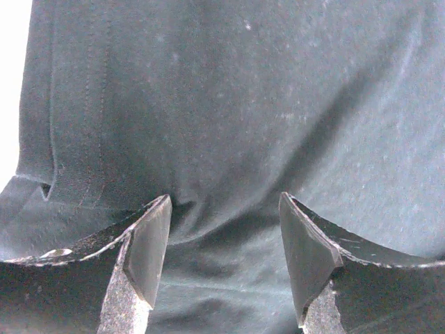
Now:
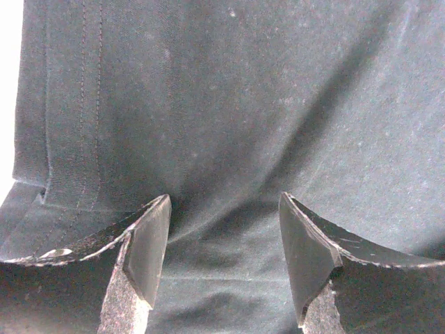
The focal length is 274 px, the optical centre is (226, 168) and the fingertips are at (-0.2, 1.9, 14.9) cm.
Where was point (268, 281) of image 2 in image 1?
[260, 292]
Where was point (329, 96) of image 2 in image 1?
[332, 116]
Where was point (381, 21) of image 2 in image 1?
[386, 50]
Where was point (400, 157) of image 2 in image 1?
[395, 180]
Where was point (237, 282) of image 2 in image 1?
[230, 291]
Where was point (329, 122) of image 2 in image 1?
[332, 142]
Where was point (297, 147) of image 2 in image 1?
[299, 163]
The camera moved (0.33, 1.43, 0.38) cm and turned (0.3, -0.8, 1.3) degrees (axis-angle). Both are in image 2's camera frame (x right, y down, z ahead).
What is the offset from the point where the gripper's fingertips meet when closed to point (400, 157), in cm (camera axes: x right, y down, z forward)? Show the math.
Same point in image 1: (395, 180)
Lens distortion: small
With the camera's turn undone = (395, 180) rotated by (-0.3, 0.8, -1.3) degrees = (401, 178)
Parallax in y = 178 − 157 = 21 px
Pixels from centre = 178 − 168 = 10 px
Depth = (focal length × move down − pixels from centre × move ahead) ÷ parallax = (274 × 1.43 − 10 × 0.38) ÷ 21 = (391.82 − 3.8) ÷ 21 = 388.02 ÷ 21 = 18.5 cm
Right of the camera ≈ 12.0 cm
Down from the camera ≈ -0.7 cm
Offset = (right, down, depth) − fingertips = (12.0, -0.7, 18.5) − (-0.2, 1.9, 14.9) = (12.2, -2.6, 3.6) cm
Would closing now pinch that exact spot? no
